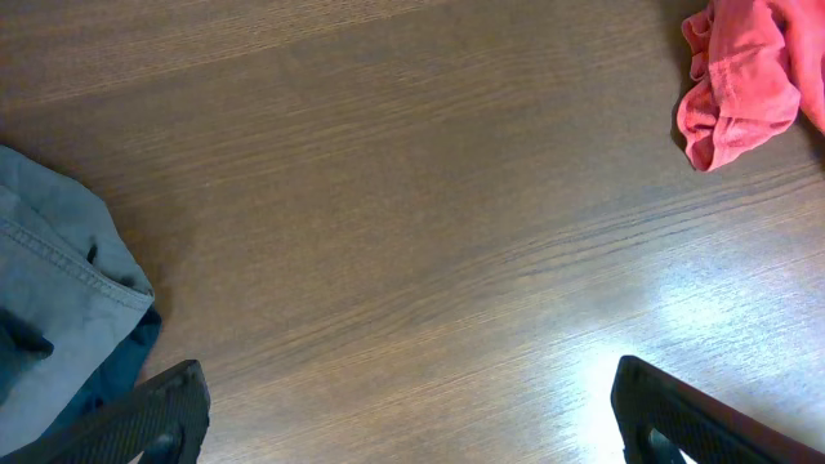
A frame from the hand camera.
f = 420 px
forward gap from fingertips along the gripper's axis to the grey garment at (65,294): 16.5cm.
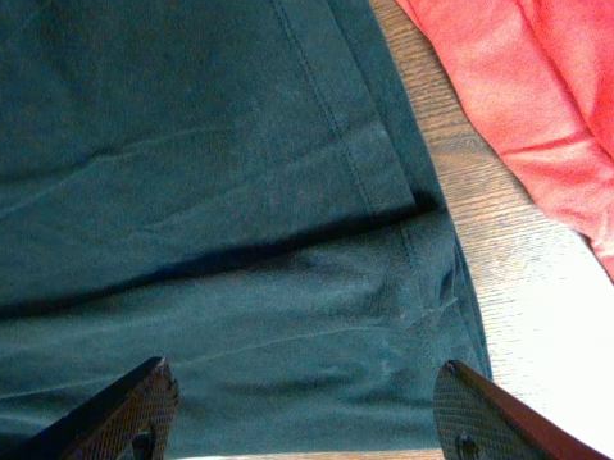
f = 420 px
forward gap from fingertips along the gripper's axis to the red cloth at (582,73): 9.5cm.
